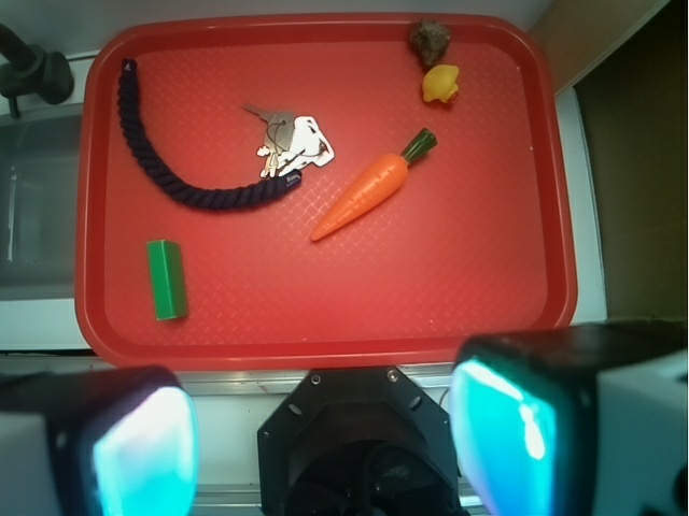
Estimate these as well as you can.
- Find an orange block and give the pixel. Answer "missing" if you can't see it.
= missing
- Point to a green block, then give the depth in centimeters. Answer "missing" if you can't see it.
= (166, 280), 27 cm
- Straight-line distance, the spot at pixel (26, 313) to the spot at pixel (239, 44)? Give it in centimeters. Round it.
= 30
